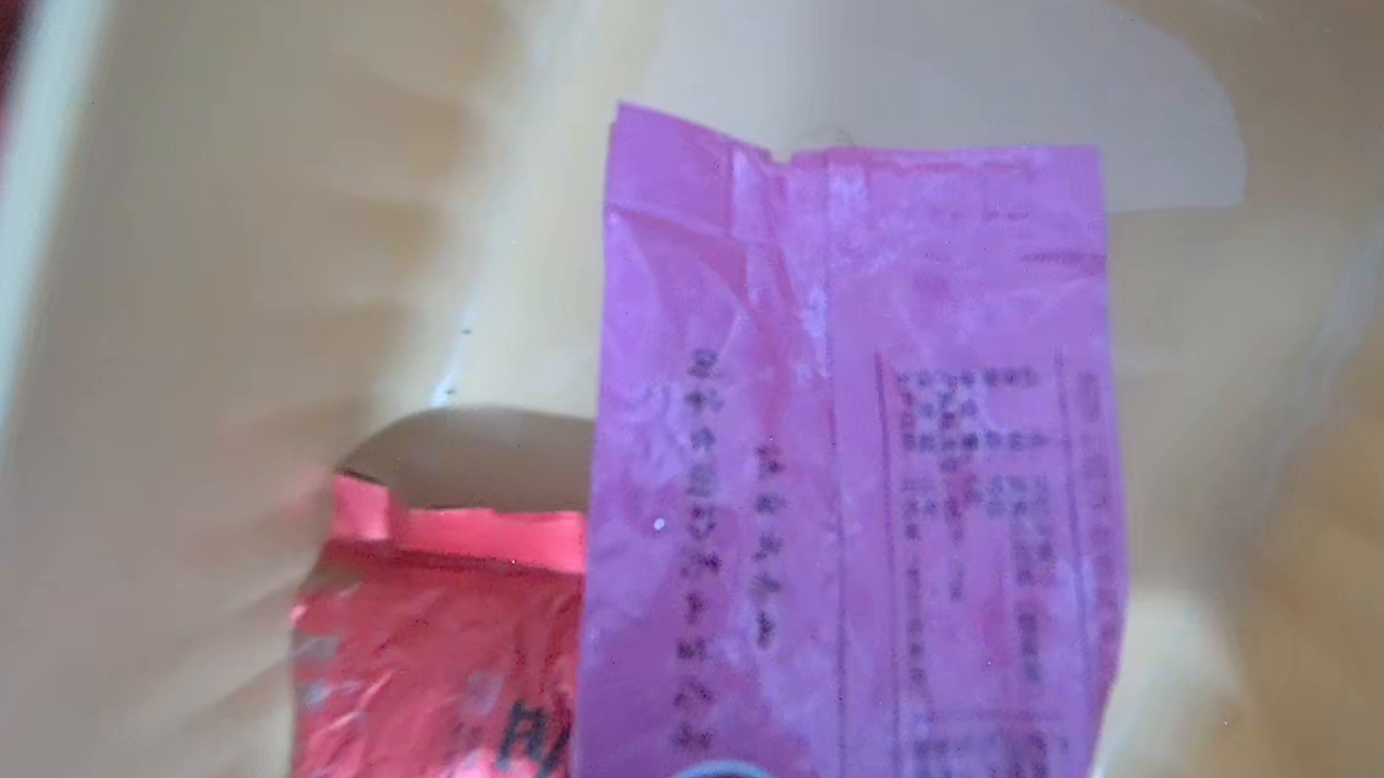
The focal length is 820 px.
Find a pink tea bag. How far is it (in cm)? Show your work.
Location: (844, 501)
Opposite edges: (585, 588), (1122, 621)
Size in the image = sqrt((1122 - 585)**2 + (621 - 588)**2) = 538 px
True size ~ 4.7 cm
Distance = focal length * true size / size in the image = 820 * 4.7 / 538 = 7.2 cm
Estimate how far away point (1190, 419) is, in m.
0.13
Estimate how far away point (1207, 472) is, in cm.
13.1
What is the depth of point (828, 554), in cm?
7.1
